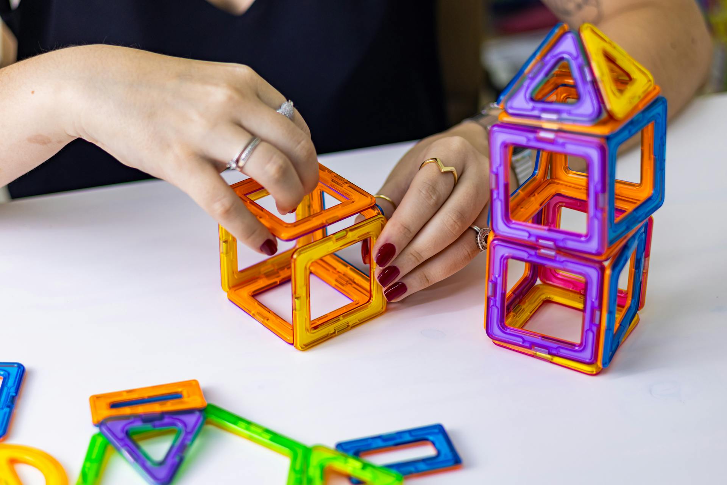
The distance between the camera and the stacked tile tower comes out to 62.4 centimetres.
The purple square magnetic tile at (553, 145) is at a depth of 55.1 centimetres.
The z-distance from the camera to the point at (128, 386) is 60.6 centimetres.
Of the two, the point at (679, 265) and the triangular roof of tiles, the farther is the point at (679, 265).
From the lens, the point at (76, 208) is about 79.4 centimetres away.
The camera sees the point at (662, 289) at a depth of 67.5 centimetres.
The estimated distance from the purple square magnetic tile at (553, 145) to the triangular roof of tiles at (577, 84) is 3.3 centimetres.
